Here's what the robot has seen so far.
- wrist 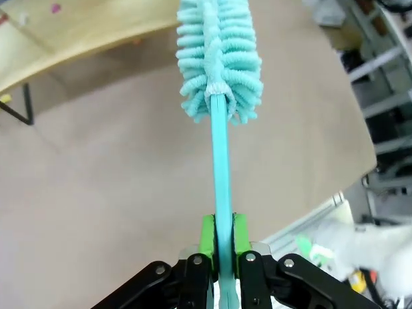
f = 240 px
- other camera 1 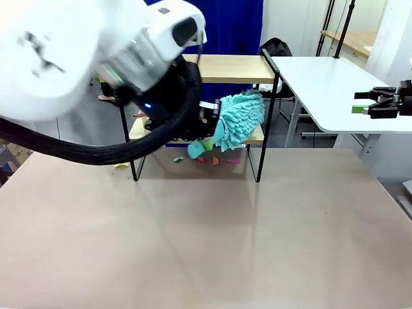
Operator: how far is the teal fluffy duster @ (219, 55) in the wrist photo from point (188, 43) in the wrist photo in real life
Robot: 2.5 cm
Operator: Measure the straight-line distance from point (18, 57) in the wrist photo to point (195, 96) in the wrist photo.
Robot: 30.8 cm
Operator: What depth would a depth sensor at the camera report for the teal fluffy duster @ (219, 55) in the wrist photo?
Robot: 14.5 cm
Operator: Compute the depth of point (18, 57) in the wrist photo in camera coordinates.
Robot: 26.1 cm
